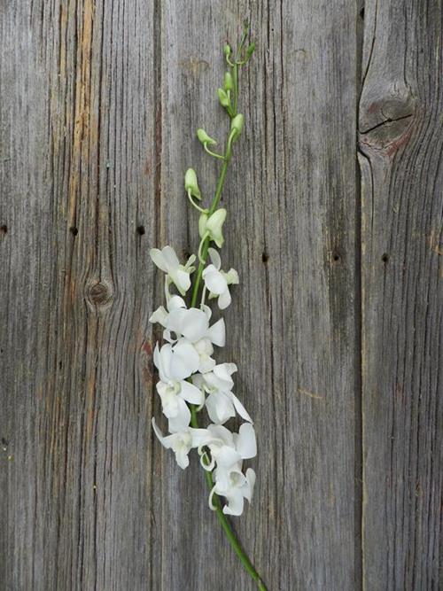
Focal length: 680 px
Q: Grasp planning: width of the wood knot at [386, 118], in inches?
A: That'd be about 1.9 in.
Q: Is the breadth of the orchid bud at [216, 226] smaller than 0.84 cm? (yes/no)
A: no
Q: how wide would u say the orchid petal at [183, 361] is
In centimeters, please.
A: About 3.1 cm.
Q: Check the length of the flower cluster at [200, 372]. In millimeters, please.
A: Somewhere around 284 mm.
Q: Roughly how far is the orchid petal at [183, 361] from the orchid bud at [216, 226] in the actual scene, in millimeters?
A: Straight line: 117 mm.
